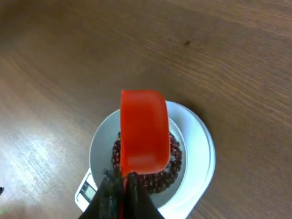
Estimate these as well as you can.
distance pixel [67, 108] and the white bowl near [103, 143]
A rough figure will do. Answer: 17 centimeters
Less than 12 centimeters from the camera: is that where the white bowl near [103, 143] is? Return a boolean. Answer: False
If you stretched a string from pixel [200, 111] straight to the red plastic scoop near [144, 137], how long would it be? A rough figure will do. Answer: 20 centimeters
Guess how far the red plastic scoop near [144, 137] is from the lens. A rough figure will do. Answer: 11 centimeters
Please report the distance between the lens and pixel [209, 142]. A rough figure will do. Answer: 26 centimeters
